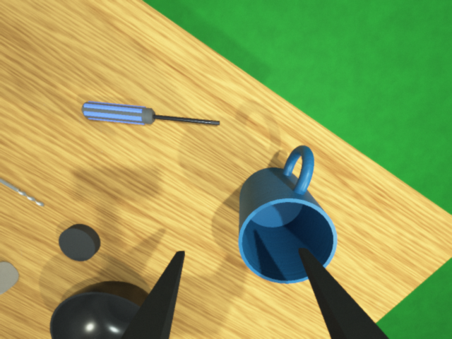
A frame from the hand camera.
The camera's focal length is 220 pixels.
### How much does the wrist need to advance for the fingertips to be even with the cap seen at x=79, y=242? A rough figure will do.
11 centimeters.

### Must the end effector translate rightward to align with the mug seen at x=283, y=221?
Yes.

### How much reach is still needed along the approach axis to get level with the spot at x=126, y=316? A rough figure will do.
10 centimeters.

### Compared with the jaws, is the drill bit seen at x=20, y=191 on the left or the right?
Left.

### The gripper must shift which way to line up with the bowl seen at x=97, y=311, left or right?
Left.

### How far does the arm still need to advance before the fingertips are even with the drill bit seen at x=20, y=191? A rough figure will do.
13 centimeters.

